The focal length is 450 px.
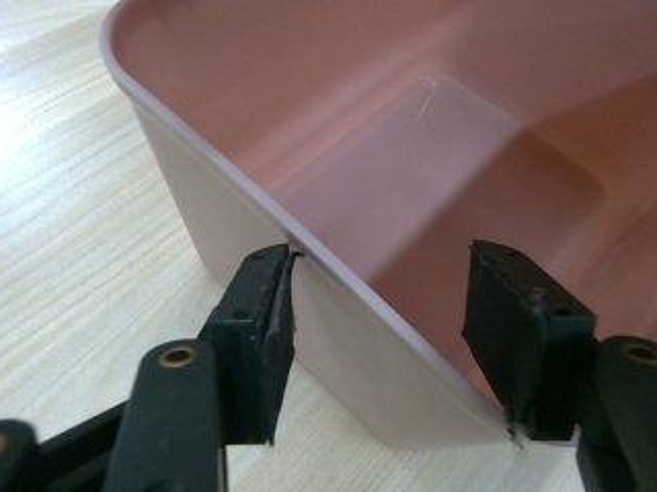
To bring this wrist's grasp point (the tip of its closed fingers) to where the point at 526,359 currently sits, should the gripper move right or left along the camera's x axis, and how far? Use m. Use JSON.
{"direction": "right", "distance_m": 0.018}

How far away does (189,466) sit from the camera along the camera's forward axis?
48 mm

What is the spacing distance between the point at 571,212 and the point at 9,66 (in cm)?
35.3

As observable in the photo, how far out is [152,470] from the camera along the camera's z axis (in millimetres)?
48

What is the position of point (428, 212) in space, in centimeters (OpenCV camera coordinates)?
(5.5, -1.9, 24.6)

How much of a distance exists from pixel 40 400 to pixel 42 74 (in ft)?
0.662

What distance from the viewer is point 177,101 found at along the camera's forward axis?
15.6 cm

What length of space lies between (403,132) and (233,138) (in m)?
0.117

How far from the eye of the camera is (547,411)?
6.9 centimetres

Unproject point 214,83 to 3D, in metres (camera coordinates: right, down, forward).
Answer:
(-0.043, -0.061, 0.168)

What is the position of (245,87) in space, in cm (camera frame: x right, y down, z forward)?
(-3.4, -6.5, 18.2)

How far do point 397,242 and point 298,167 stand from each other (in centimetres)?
6.9

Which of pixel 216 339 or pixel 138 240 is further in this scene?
pixel 138 240

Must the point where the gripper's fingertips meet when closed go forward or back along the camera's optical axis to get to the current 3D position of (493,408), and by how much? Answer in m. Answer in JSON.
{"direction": "back", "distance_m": 0.040}

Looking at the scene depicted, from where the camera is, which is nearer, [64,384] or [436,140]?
[64,384]

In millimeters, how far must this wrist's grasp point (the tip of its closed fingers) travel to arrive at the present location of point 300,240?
34

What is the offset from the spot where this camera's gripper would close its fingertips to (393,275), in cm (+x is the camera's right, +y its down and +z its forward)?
(1.9, 0.8, 11.3)

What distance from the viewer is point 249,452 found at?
7.39 inches

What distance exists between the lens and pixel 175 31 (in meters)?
0.133

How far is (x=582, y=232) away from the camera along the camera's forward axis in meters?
0.244

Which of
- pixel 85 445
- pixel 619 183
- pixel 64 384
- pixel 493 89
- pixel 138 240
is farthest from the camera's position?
pixel 493 89

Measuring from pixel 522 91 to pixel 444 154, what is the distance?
6.2 centimetres

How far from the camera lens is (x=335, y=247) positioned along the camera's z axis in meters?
0.231

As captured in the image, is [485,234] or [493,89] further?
[493,89]

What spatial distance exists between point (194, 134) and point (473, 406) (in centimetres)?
7.6

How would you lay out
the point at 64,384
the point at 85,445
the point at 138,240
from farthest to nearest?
1. the point at 138,240
2. the point at 64,384
3. the point at 85,445

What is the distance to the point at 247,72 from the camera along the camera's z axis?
0.178 meters
